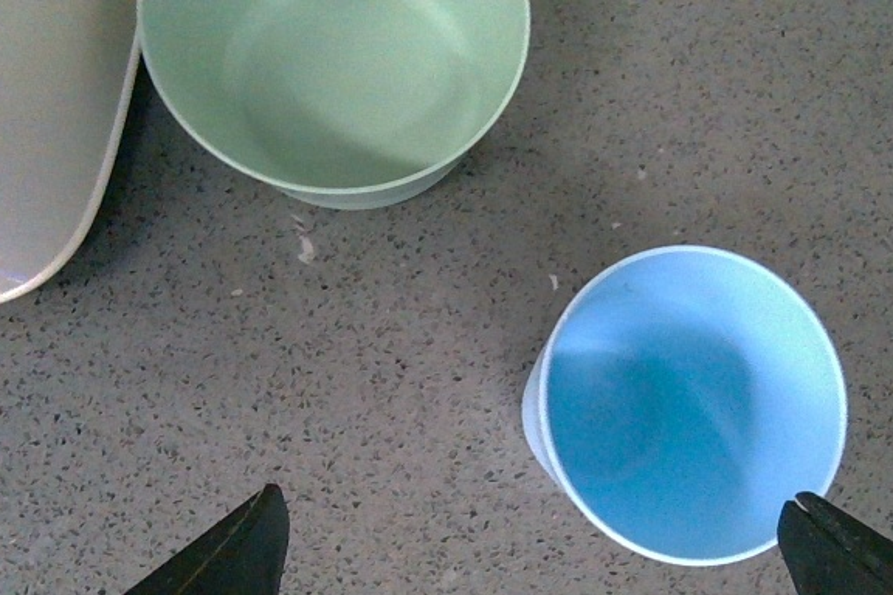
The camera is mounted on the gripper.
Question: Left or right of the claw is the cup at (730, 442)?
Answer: right

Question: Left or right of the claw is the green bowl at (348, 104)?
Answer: left

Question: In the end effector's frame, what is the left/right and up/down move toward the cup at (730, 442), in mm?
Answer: right 67 mm; down 37 mm

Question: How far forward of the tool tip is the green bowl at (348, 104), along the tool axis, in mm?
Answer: approx. 170 mm

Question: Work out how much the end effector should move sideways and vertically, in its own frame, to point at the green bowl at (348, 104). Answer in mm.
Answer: left 55 mm; up 44 mm

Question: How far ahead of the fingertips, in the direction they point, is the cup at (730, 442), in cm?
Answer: approx. 7.1 cm

